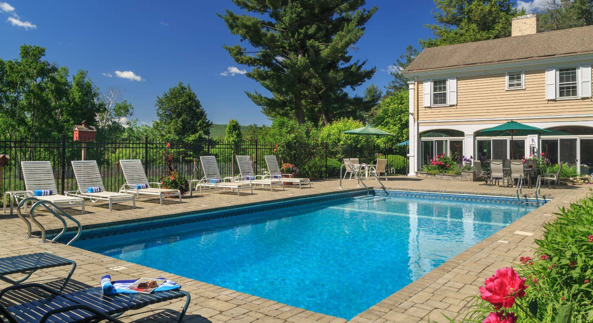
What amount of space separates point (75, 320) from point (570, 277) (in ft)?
10.1

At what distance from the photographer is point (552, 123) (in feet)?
56.4

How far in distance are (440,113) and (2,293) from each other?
19.9 meters

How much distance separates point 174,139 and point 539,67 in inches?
1012

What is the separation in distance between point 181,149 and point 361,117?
130ft

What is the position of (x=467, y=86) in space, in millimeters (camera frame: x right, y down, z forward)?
(8413, -3697, 19188)

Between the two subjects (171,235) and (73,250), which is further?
(171,235)

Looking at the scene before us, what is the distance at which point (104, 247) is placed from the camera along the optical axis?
6695mm

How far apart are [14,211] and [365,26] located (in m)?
24.4

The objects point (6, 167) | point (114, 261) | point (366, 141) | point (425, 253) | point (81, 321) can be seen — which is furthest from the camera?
point (366, 141)

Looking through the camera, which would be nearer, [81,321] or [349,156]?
[81,321]

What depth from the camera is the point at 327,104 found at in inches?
1112

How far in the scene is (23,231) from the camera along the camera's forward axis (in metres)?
6.36

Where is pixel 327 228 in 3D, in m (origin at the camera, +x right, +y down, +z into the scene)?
(0.69, 1.47, 8.64)

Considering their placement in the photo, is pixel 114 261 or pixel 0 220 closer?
pixel 114 261

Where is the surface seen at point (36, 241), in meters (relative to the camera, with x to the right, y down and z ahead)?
(-3.81, 1.17, 5.73)

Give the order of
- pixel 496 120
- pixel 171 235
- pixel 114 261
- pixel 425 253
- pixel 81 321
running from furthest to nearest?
pixel 496 120
pixel 171 235
pixel 425 253
pixel 114 261
pixel 81 321

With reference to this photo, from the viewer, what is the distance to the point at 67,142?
31.8 feet

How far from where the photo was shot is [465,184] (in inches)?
604

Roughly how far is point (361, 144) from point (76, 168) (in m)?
16.0

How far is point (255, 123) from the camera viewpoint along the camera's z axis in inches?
2594

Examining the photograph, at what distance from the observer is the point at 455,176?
57.6 ft

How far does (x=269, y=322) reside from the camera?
298 centimetres
